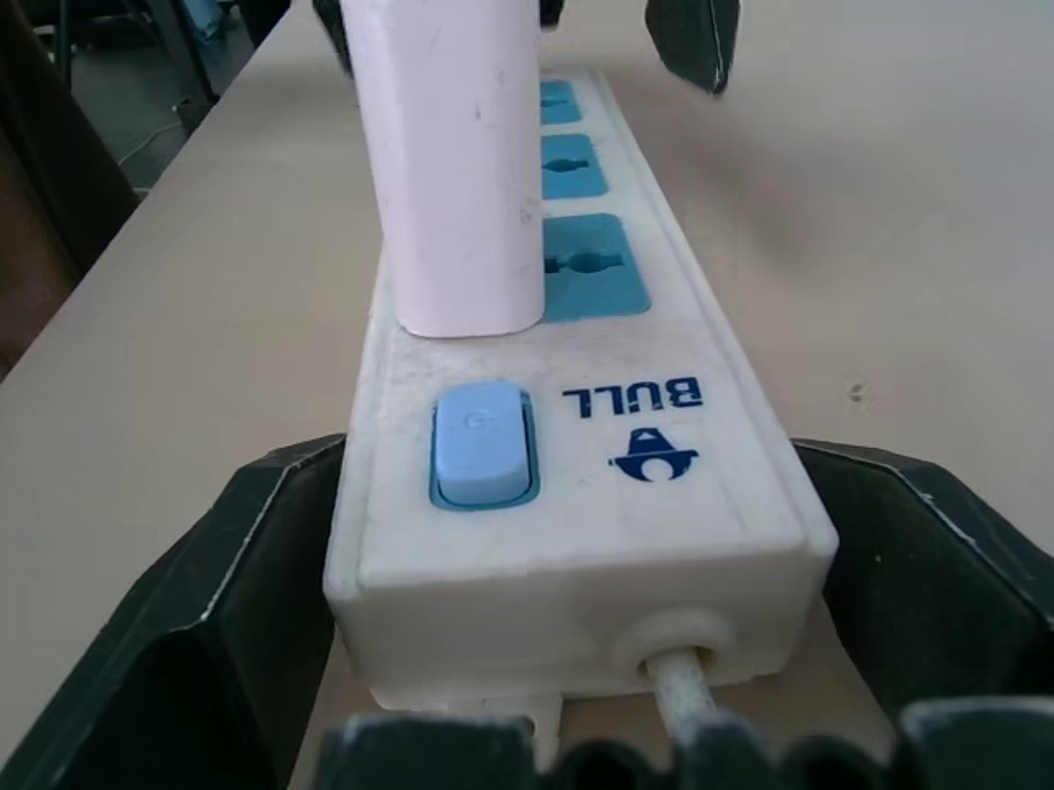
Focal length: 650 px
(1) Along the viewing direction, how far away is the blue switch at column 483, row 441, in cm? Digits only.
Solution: 7.7
